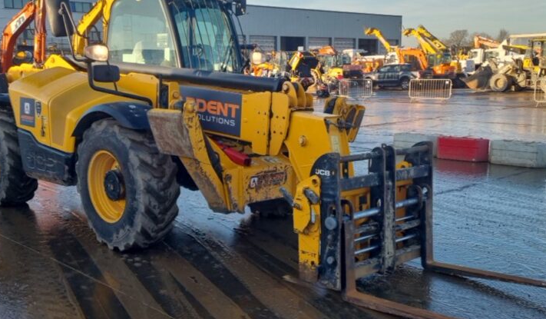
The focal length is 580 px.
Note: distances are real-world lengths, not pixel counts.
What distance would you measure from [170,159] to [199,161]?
45cm

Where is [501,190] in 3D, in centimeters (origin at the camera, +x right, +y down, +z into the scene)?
(348, 47, 886)

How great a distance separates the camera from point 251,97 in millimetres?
5274

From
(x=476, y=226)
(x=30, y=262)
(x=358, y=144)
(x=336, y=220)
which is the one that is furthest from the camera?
(x=358, y=144)

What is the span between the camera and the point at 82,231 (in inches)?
257

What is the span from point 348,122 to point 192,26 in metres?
2.03

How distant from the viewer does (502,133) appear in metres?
15.7

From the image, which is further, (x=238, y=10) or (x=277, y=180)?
(x=238, y=10)

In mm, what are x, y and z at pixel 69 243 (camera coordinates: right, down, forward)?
(-2171, 893, 6092)

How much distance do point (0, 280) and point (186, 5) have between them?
330cm

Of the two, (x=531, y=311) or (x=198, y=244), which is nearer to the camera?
(x=531, y=311)

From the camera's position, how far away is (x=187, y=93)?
578 cm

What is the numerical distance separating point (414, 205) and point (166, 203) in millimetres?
2286

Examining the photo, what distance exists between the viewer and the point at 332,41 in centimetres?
7861

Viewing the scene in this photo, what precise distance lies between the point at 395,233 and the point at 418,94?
3004 cm

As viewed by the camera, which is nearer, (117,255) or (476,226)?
(117,255)

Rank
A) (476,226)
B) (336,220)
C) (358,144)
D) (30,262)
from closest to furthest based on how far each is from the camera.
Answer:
(336,220)
(30,262)
(476,226)
(358,144)

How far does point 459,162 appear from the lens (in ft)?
36.8

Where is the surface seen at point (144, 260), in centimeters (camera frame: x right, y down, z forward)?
(-124, 98, 553)

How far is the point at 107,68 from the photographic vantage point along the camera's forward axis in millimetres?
5562

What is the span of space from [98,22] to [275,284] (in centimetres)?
398

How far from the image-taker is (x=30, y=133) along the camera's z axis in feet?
22.0

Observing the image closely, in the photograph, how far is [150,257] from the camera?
18.5 ft
